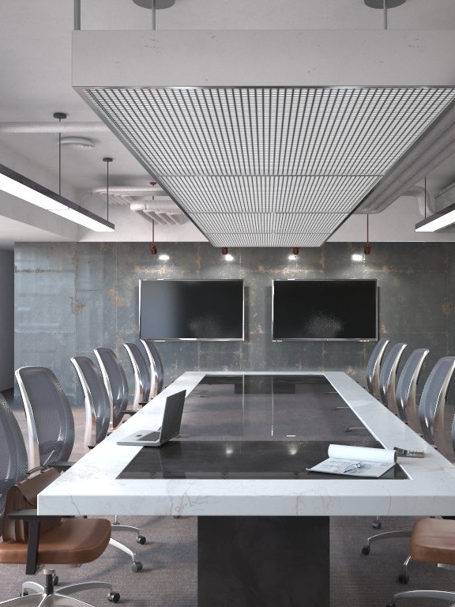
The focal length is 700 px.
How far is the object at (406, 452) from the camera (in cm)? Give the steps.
Edges: (393, 449), (424, 454)
True size ≈ 17.0 cm
Apparent size = √((424 - 393)² + (454 - 449)²) = 31 px
Distance from the camera = focal length · true size / apparent size = 700 · 17.0 / 31 = 383.9 cm
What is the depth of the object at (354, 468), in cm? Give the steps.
Edges: (343, 471), (365, 464)
True size ≈ 11.1 cm
Apparent size = √((365 - 343)² + (471 - 464)²) = 23 px
Distance from the camera = focal length · true size / apparent size = 700 · 11.1 / 23 = 337.8 cm
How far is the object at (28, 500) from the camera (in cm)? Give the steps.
Edges: (26, 479), (26, 542)
True size ≈ 30.5 cm
Apparent size = 542 - 479 = 63 px
Distance from the camera = focal length · true size / apparent size = 700 · 30.5 / 63 = 338.9 cm
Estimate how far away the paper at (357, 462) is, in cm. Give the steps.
Edges: (308, 470), (395, 451)
True size ≈ 44.3 cm
Apparent size = √((395 - 308)² + (470 - 451)²) = 89 px
Distance from the camera = focal length · true size / apparent size = 700 · 44.3 / 89 = 348.4 cm
